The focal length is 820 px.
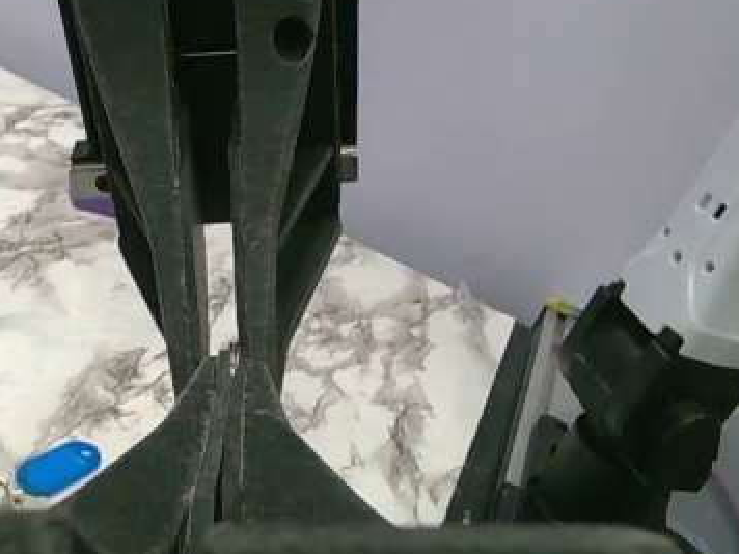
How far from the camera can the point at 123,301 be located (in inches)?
20.96

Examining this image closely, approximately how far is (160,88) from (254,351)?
57 millimetres

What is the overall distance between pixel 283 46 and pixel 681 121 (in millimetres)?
605

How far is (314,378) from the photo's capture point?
21.47 inches

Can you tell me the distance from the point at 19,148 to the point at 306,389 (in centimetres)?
34.6

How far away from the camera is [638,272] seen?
1.450 feet

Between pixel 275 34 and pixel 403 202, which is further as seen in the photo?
pixel 403 202

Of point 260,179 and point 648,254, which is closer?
point 260,179

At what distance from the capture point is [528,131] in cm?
73.6

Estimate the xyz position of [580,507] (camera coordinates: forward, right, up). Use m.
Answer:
(0.478, 0.118, -0.131)

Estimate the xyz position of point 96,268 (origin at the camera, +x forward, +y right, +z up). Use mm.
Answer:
(555, -192, 6)

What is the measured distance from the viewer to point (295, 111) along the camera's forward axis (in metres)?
0.164

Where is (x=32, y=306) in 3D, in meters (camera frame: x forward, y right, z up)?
(0.489, -0.212, -0.018)

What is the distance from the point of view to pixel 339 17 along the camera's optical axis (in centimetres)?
19.5

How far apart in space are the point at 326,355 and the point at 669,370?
237mm

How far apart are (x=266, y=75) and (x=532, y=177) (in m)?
0.611

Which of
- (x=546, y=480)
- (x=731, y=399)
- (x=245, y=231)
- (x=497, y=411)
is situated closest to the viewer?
(x=245, y=231)

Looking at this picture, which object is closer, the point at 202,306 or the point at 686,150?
the point at 202,306

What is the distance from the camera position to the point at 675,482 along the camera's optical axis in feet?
1.456

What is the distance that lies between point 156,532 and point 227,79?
13.5 centimetres

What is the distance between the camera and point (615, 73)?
0.700 m

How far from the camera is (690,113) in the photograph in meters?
0.696

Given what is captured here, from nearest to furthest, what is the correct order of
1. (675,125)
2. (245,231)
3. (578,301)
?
1. (245,231)
2. (675,125)
3. (578,301)
